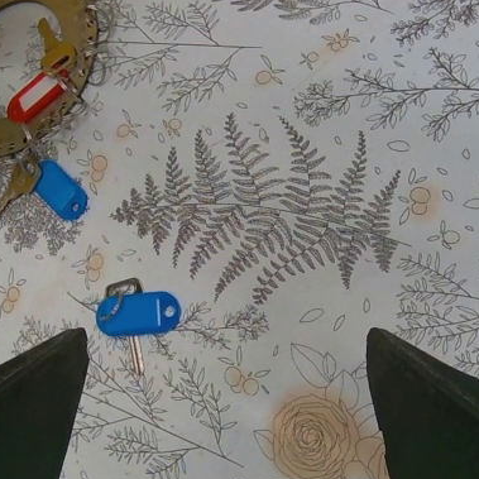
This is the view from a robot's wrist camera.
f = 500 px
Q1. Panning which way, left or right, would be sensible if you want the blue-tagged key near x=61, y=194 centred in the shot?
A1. left

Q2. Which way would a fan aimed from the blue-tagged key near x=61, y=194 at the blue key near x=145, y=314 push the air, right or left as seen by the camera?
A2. right

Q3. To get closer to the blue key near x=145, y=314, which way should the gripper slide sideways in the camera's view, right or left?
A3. left

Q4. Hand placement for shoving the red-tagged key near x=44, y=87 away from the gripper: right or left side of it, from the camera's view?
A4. right

